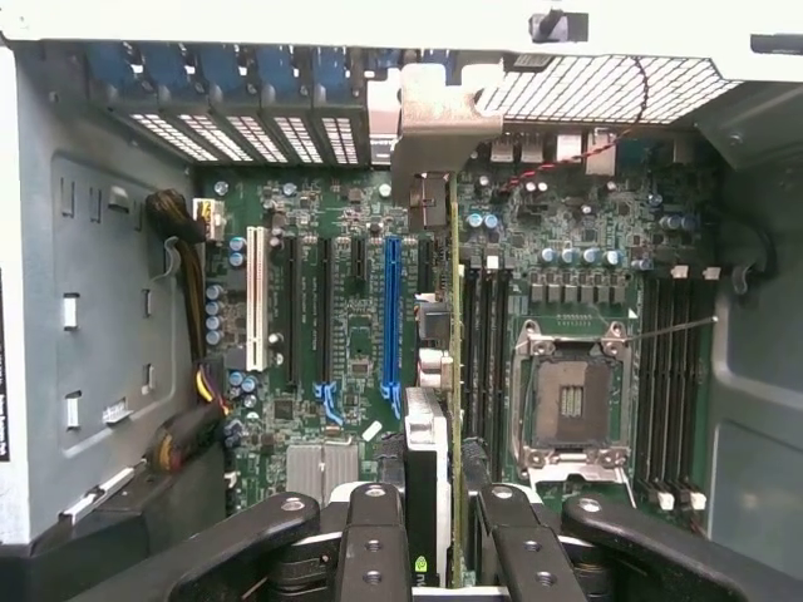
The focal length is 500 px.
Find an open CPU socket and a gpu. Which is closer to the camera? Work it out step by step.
Open CPU socket: at (570, 401), depth: about 31.4 cm
Gpu: at (428, 442), depth: about 13.1 cm
Depths: 13.1 < 31.4
Answer: gpu
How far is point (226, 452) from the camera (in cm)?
30.6
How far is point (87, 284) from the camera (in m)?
0.197
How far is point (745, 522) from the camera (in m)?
0.288
